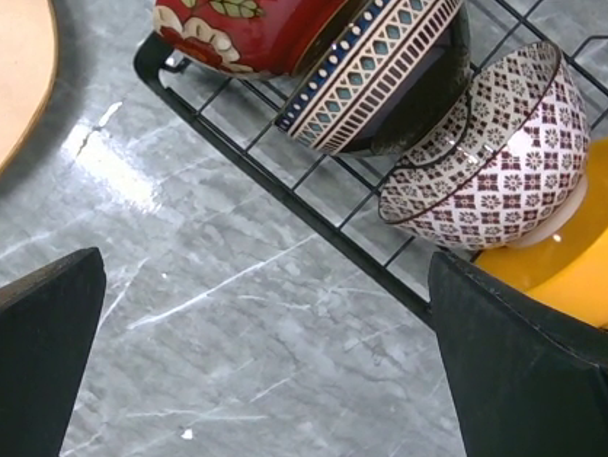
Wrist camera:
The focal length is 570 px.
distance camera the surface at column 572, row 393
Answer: The surface at column 572, row 393 sits about 3.1 inches away.
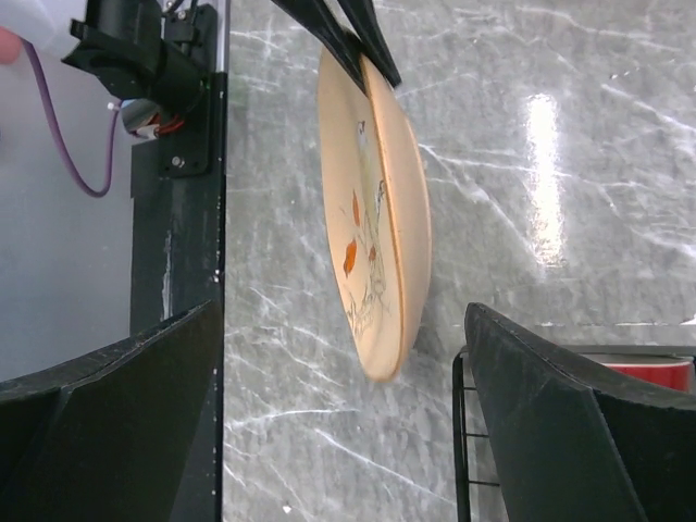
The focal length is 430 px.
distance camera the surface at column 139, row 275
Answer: The surface at column 139, row 275 sits about 19.1 inches away.
